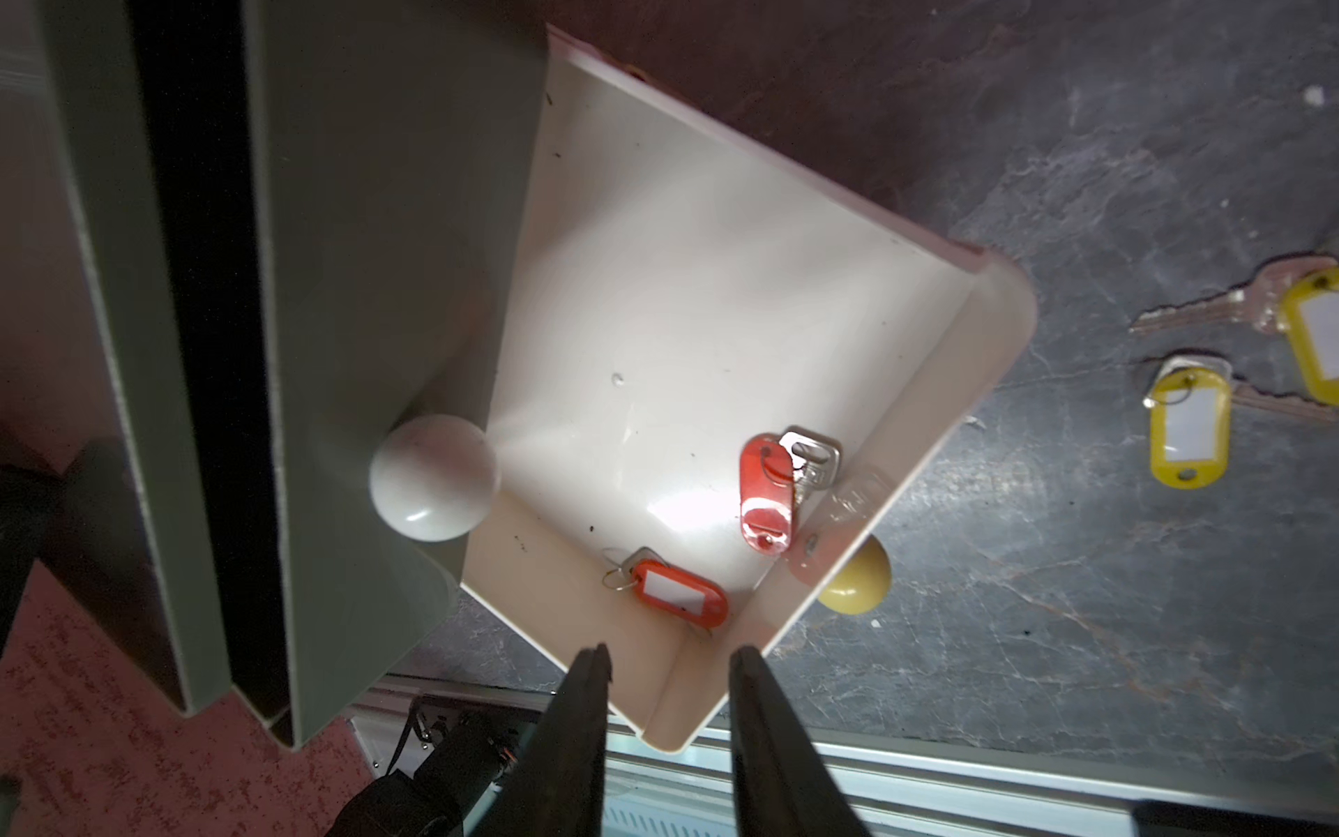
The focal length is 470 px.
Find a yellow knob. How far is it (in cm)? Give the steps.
Location: (855, 579)
Endpoints: (838, 612), (888, 554)
Size in pixels = sqrt((888 - 838)^2 + (612 - 554)^2) = 77 px
Actual size ≈ 2.8 cm
Depth = focal length * actual size / size in pixels = 470 * 2.8 / 77 = 17.1 cm
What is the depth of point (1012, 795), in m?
0.271
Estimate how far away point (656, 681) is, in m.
0.217
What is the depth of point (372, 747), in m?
0.645
